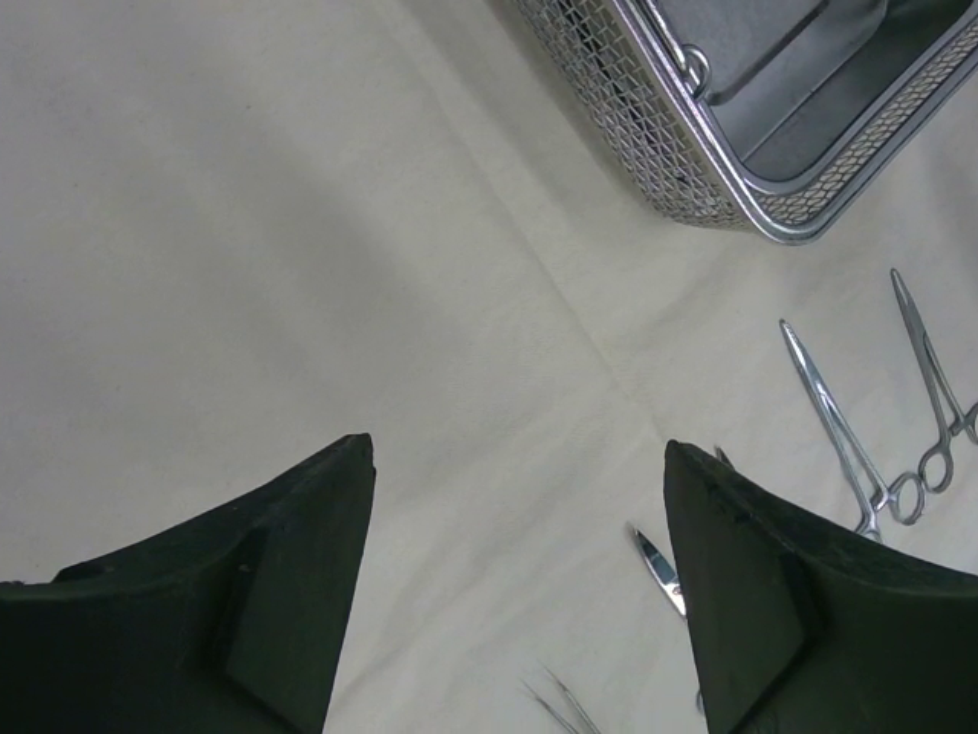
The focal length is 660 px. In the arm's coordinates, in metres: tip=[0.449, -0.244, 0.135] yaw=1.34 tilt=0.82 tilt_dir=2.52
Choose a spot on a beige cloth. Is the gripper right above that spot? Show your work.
Beige cloth: pixel (268, 228)
Going straight down, the gripper lands at: (410, 384)
Gap right in the picture ≈ -0.048 m
Gap up in the picture ≈ 0.055 m
Picture right, in the arm's axes = (cos(yaw), sin(yaw)) = (cos(1.34), sin(1.34)) = (0.229, 0.973)
Picture up, in the arm's axes = (-sin(yaw), cos(yaw)) = (-0.973, 0.229)
Move = gap right × picture right + gap up × picture up = -0.048 × (0.229, 0.973) + 0.055 × (-0.973, 0.229) = (-0.065, -0.034) m
New position = tip + move = (0.449, -0.244) + (-0.065, -0.034) = (0.384, -0.278) m
Length of the move = √((-0.065)² + (-0.034)²) = 0.073 m
Lined up (within 0.02 m)? 0.073 ≥ 0.02, so no
